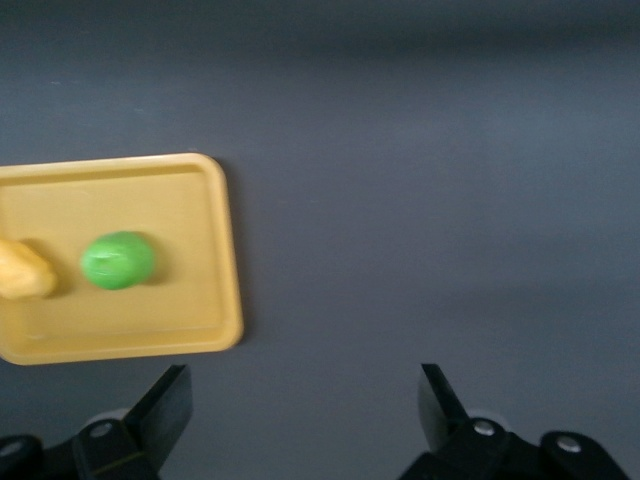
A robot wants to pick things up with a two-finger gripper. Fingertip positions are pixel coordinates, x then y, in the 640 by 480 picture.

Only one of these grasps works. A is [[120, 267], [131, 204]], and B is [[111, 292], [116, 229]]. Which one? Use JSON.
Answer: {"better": "B", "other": "finger_hits_object"}

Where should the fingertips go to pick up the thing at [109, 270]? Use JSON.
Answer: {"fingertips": [[100, 228], [136, 292]]}

